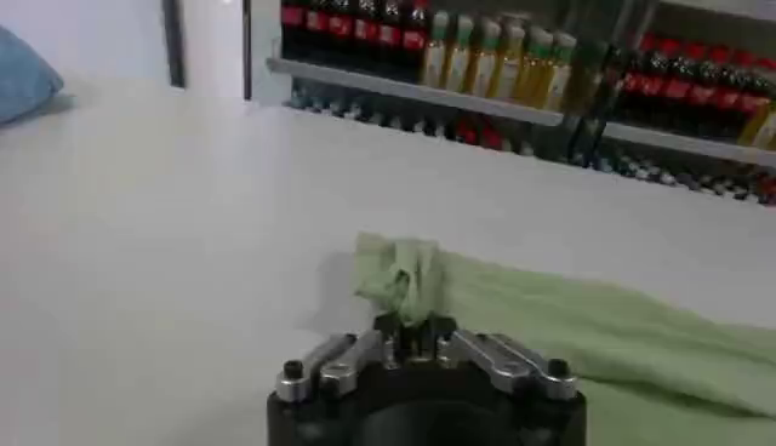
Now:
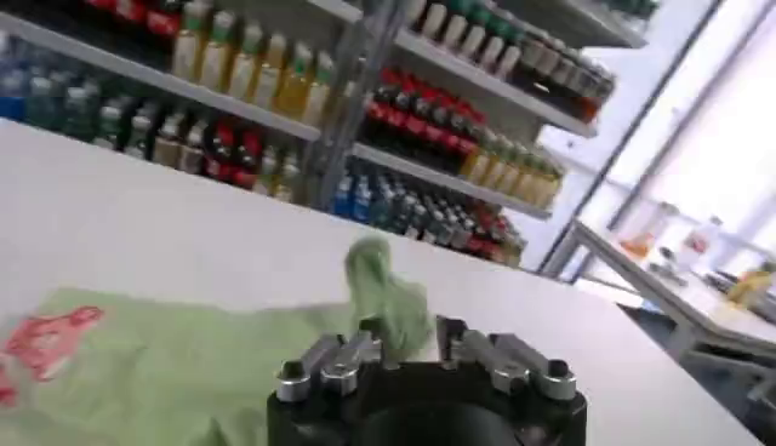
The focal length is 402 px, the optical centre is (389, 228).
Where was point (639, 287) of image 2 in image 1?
out of view
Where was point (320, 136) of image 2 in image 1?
[562, 120]
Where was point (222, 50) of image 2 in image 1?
[465, 52]
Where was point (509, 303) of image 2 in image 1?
out of view
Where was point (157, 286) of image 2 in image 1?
[595, 255]
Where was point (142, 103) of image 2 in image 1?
[390, 119]
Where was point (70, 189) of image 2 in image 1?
[467, 176]
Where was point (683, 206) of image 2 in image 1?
out of view
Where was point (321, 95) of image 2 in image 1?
[563, 76]
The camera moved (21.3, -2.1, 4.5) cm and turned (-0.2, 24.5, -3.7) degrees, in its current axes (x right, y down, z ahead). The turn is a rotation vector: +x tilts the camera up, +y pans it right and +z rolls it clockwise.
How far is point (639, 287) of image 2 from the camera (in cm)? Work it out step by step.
In image 1: out of view, so can't triangulate
Depth by eye: about 121.7 cm
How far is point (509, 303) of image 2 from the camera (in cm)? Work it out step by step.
In image 1: out of view, so can't triangulate
Depth by eye: about 60.5 cm
